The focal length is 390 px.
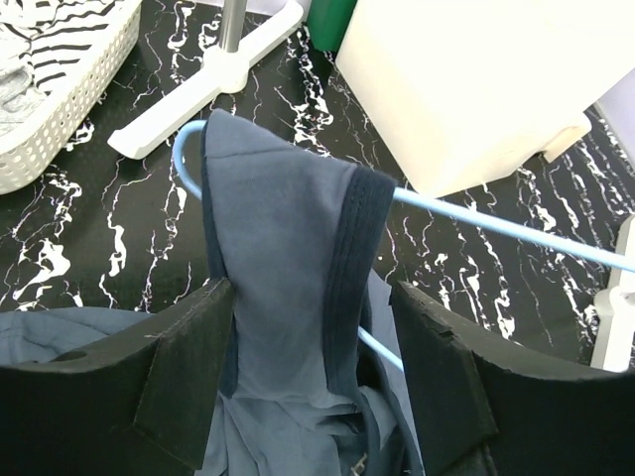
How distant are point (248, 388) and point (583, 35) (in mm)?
362

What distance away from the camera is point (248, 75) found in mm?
516

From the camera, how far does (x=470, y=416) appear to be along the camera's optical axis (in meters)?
0.074

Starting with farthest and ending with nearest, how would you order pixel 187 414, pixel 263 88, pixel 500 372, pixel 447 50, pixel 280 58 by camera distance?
pixel 280 58
pixel 263 88
pixel 447 50
pixel 187 414
pixel 500 372

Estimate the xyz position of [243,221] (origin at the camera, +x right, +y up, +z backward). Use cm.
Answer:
(-2.8, 0.7, -14.5)

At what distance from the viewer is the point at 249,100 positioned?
497 mm

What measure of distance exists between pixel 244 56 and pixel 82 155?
22.7 centimetres

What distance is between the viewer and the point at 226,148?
5.53 inches

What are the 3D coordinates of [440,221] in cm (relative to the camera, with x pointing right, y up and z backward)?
(15.4, 2.6, -49.2)

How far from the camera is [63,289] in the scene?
33.4 centimetres

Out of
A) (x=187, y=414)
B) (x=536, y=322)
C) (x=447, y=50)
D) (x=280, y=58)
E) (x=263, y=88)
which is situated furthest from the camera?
(x=280, y=58)

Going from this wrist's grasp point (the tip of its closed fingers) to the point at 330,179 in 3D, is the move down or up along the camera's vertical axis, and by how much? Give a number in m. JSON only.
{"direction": "up", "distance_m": 0.040}

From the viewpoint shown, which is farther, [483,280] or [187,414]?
[483,280]

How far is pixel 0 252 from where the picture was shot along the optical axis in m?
0.333

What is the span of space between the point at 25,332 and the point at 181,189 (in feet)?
0.616

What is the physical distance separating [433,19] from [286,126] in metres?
0.205

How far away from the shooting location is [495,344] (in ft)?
0.283

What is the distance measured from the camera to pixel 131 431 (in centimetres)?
6.9

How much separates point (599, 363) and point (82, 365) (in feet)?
1.781

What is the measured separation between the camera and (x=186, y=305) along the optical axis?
0.363ft

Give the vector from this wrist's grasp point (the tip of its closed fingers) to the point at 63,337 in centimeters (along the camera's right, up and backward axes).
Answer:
(-20.7, -5.9, -16.4)

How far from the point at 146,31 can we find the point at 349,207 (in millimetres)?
514

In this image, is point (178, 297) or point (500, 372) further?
point (178, 297)

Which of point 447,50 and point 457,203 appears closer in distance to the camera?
point 447,50

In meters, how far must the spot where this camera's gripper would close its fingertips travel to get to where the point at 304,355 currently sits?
0.037

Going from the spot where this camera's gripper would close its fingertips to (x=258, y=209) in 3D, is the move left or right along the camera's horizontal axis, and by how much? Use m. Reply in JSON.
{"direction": "left", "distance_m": 0.020}

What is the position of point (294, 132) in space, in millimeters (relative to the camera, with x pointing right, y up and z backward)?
(-32, 139, -493)
